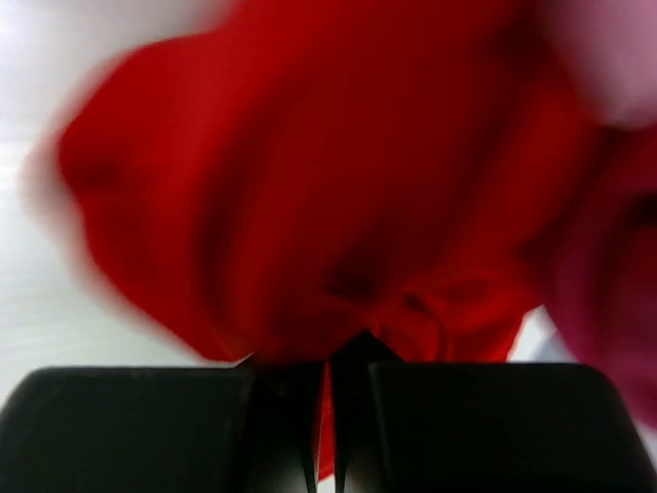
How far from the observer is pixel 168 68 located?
91mm

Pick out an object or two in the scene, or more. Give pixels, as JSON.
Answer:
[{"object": "red shirt", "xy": [308, 204]}]

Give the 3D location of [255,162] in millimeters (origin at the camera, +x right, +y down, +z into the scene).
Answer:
(-17, -20, 97)

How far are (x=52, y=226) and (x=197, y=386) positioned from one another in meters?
0.09

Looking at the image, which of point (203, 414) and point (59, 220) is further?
point (59, 220)

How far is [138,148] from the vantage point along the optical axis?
96 millimetres

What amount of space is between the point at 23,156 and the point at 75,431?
0.08 meters

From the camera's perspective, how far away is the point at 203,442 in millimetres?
30

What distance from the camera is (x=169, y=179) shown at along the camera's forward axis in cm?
9.8

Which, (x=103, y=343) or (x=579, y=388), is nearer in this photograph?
(x=579, y=388)

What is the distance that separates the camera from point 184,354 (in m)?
0.14

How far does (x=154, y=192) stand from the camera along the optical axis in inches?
3.92

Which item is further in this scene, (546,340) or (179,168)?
(546,340)

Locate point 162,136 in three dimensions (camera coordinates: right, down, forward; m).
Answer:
(-0.038, -0.026, 0.096)

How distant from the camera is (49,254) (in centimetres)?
10.0

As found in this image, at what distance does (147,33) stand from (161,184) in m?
0.03

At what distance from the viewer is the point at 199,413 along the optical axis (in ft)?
0.10

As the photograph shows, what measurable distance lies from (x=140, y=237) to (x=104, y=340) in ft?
0.13
